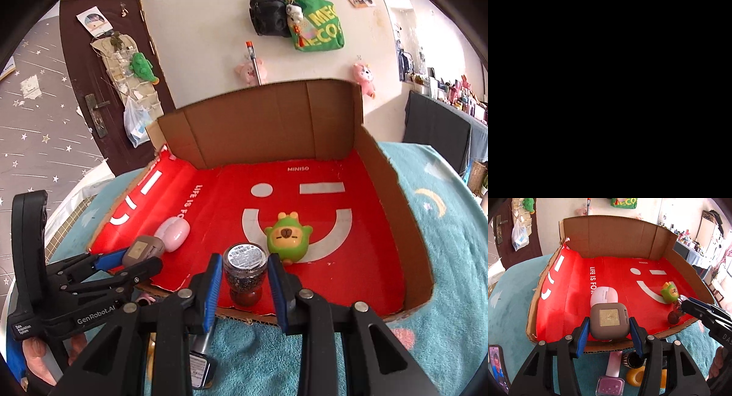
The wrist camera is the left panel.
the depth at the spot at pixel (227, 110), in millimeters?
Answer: That's 272 mm.
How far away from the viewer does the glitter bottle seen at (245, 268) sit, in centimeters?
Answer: Somewhere near 11 cm.
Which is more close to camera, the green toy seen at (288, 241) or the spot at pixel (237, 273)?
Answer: The spot at pixel (237, 273) is in front.
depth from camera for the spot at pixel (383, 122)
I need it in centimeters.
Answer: Looks like 100 cm.
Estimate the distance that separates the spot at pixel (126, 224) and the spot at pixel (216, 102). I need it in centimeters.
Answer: I get 24 cm.
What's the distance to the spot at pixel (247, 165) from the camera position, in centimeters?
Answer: Roughly 34 cm from the viewpoint.
